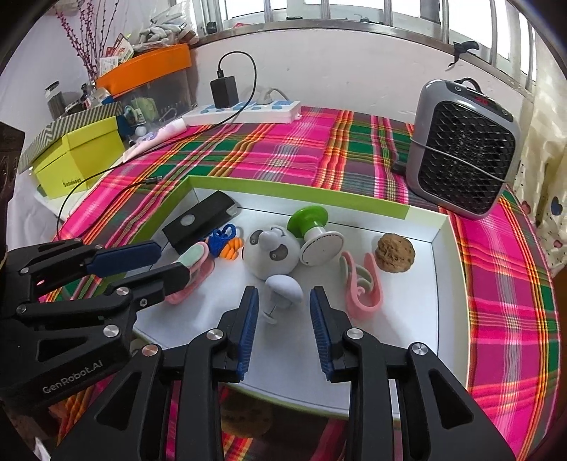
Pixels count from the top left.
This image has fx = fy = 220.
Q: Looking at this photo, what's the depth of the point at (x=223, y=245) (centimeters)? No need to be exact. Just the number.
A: 16
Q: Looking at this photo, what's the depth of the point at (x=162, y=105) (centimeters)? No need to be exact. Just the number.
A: 43
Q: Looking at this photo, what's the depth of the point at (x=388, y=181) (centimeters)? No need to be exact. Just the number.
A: 22
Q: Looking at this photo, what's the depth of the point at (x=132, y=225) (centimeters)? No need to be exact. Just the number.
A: 21
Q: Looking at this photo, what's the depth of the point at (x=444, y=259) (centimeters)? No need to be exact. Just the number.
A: 13
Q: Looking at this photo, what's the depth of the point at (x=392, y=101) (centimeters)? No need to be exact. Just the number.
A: 39
